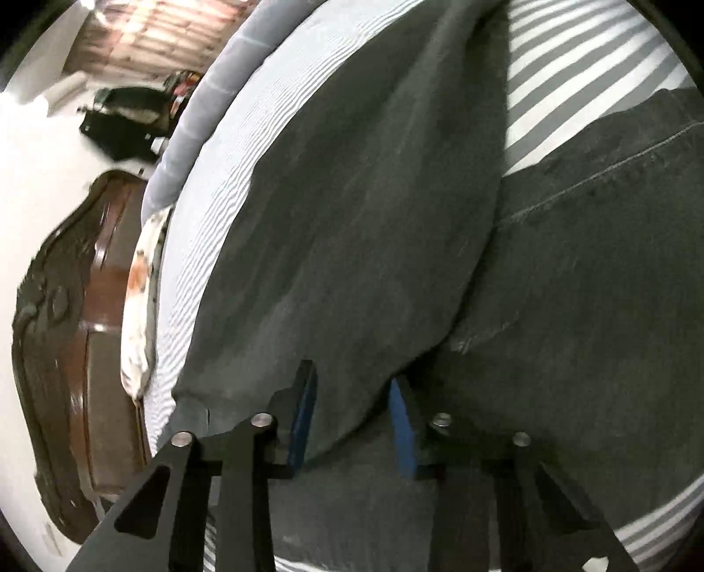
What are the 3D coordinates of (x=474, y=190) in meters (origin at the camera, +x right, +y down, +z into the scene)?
(0.054, -0.047, 0.101)

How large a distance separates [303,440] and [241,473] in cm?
2.7

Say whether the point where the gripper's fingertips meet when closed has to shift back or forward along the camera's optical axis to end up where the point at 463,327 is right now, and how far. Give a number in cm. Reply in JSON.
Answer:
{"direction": "back", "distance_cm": 2.6}

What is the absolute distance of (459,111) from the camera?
102mm

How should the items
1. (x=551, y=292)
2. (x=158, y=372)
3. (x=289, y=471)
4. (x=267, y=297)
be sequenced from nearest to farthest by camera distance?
(x=289, y=471) < (x=551, y=292) < (x=267, y=297) < (x=158, y=372)

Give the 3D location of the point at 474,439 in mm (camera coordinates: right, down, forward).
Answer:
(37, 42, 66)

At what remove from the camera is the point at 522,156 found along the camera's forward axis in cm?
8.9

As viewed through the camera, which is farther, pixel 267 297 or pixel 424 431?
pixel 267 297

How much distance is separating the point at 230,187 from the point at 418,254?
33.5 cm

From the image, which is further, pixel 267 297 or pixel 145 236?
pixel 145 236

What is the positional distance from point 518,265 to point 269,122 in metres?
0.347

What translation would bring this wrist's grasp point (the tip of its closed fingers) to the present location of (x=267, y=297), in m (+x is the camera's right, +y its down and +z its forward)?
(-0.060, -0.037, 0.054)

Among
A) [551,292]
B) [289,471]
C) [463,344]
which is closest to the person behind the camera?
[289,471]

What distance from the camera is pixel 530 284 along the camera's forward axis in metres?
0.089

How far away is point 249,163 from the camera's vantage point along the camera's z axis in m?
0.306

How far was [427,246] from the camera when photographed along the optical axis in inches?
4.36

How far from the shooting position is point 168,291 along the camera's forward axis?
0.539 m

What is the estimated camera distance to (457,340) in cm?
10.4

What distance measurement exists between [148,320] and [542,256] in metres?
0.831

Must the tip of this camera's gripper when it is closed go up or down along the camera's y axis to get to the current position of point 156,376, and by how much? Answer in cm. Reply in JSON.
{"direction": "down", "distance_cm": 16.5}

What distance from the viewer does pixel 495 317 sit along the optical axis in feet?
0.317

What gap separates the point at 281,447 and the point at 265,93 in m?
0.525

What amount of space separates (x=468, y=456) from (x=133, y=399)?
1132mm

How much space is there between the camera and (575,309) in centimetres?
7.3

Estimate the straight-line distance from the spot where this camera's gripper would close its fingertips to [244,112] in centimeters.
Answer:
56.4

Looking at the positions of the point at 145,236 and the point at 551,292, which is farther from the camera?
the point at 145,236

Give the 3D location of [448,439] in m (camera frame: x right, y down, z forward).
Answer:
(0.029, 0.041, 0.068)
